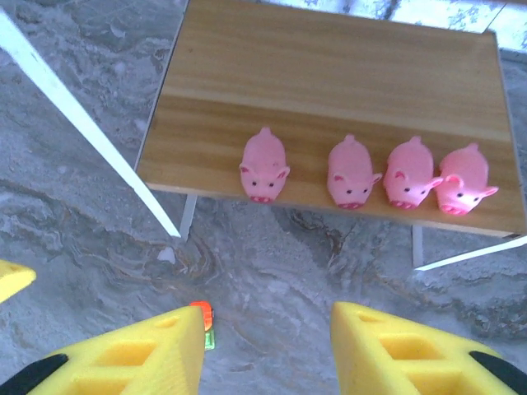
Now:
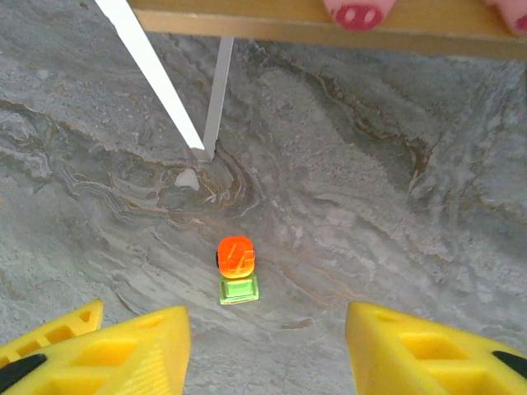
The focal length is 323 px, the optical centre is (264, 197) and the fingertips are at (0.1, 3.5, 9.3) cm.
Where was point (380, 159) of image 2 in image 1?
[307, 244]
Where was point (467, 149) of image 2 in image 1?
[369, 238]
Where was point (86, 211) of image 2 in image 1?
[87, 277]
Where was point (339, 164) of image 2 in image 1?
[278, 247]
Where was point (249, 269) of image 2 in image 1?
[208, 325]
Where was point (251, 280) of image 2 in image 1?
[209, 334]
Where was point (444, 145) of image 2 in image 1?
[353, 235]
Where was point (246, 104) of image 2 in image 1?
[213, 200]
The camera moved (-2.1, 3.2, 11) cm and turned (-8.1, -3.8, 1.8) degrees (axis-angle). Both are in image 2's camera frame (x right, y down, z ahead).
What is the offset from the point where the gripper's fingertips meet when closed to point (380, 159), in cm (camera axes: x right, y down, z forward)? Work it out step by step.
In image 1: (307, 244)
Lens distortion: small
Corrected for the turn = (307, 244) rotated by (8.1, 3.8, -1.8) degrees = (329, 197)
Shift in x = 329 − 380 = -51 px
Pixels from centre = 329 − 264 = 65 px
Depth = (focal length × move right − pixels from centre × move ahead) ÷ shift = (323 × (-2.1) − 65 × 11) ÷ (-51) = (-678.3 − 715) ÷ (-51) = -1393.3 ÷ (-51) = 27.3 cm
Right of the camera = (x − centre x) × depth ÷ focal length = (380 − 264) × 27.3 ÷ 323 = 9.8 cm
Down from the camera = (y − centre y) × depth ÷ focal length = (159 − 197) × 27.3 ÷ 323 = -3.2 cm
From the fingertips = (right, down, depth) − fingertips = (9.8, -3.2, 27.3) − (0.1, 3.5, 9.3) = (9.7, -6.7, 18.0) cm
Between the fingers? no
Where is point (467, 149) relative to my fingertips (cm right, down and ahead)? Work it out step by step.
In image 1: (369, 238)
Lens distortion: small
Corrected for the turn = (369, 238) rotated by (8.1, 3.8, -1.8) degrees = (393, 189)
Shift in x = 393 − 467 = -74 px
Pixels from centre = 393 − 264 = 129 px
Depth = (focal length × move right − pixels from centre × move ahead) ÷ shift = (323 × (-2.1) − 129 × 11) ÷ (-74) = (-678.3 − 1419) ÷ (-74) = -2097.3 ÷ (-74) = 28.3 cm
Right of the camera ≈ 18.0 cm
Down from the camera ≈ -4.3 cm
From the fingertips = (right, down, depth) − fingertips = (18.0, -4.3, 28.3) − (0.1, 3.5, 9.3) = (17.9, -7.8, 19.0) cm
Between the fingers? no
